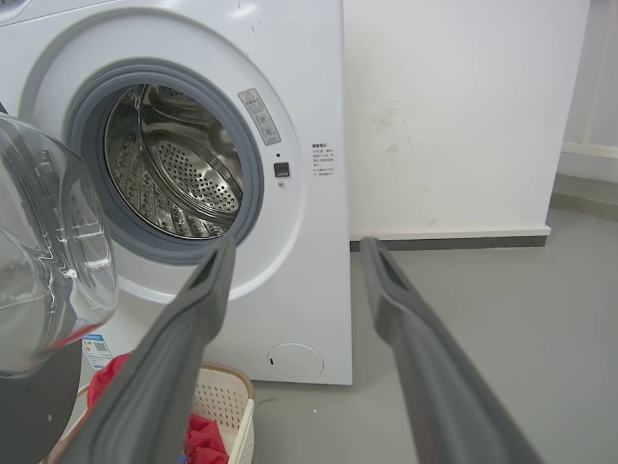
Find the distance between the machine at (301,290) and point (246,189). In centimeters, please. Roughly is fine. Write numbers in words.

twenty centimetres

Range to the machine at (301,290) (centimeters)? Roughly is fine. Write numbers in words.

fifty-six centimetres

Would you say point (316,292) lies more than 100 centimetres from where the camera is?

no

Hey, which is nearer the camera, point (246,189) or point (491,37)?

point (246,189)

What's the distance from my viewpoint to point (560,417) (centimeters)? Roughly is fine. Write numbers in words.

fifty-nine centimetres

